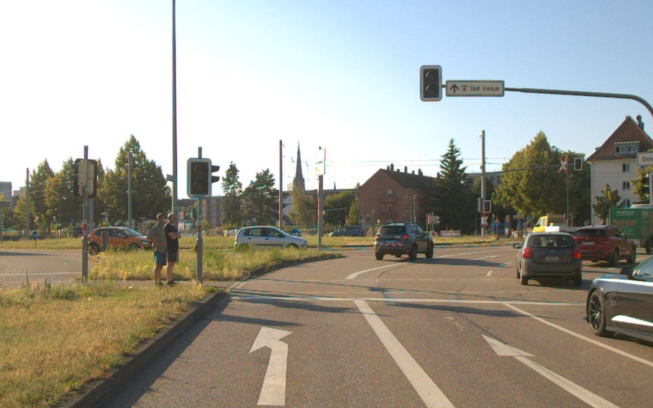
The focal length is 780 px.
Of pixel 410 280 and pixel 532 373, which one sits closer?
pixel 532 373

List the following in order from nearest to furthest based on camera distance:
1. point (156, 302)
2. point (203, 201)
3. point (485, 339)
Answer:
point (485, 339)
point (156, 302)
point (203, 201)

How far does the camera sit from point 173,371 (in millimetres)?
8091

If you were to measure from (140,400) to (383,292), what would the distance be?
12281 mm

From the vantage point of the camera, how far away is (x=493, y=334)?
37.8ft

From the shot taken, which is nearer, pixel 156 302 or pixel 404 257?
pixel 156 302

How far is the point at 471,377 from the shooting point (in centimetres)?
816

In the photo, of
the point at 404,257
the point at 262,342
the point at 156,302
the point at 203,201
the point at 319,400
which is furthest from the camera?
the point at 404,257

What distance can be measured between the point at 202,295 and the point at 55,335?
18.7 feet

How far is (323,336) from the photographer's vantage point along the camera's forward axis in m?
11.2

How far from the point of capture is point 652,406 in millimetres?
6925

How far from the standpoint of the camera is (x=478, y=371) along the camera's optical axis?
8.55 meters

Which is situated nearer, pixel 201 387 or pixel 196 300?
pixel 201 387

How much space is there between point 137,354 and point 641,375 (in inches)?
215

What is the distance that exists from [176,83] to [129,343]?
18560 millimetres

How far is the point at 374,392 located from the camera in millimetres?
7312

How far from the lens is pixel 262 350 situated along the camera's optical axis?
376 inches

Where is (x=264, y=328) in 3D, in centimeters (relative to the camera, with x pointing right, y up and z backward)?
(-95, -180, -1175)

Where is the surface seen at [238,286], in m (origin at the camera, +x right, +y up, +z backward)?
(-2.24, -2.00, -19.65)

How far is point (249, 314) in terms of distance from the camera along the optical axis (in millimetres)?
13648

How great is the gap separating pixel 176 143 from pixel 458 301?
12822 millimetres

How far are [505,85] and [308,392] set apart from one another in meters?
17.8

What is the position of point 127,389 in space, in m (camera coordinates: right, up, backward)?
(-1.85, -1.64, -7.13)
